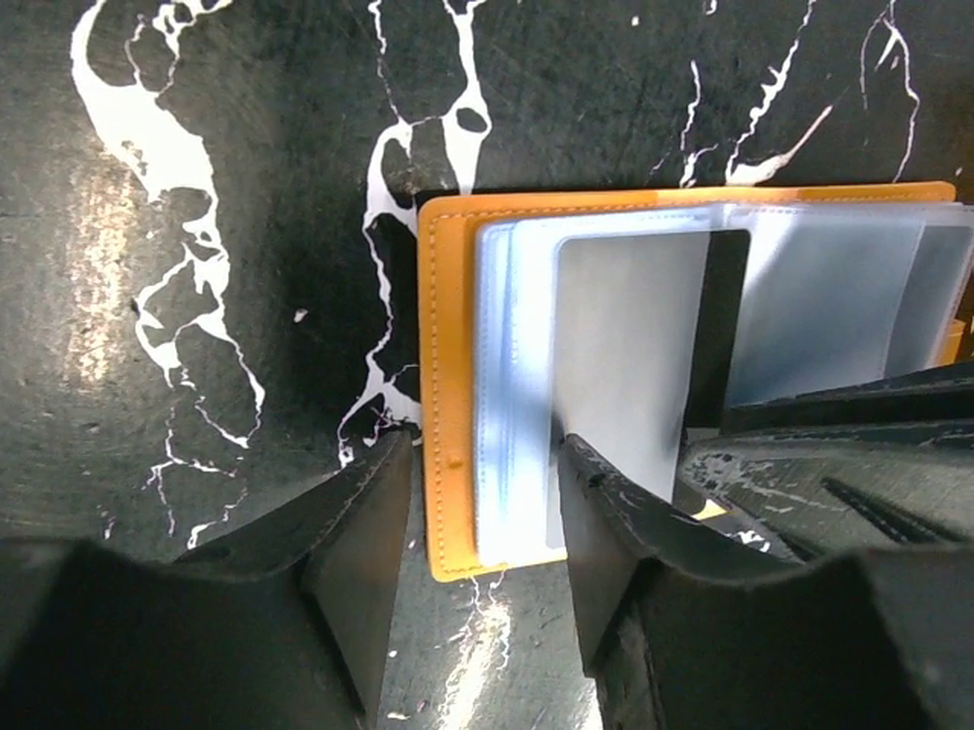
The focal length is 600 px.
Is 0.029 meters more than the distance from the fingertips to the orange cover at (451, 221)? no
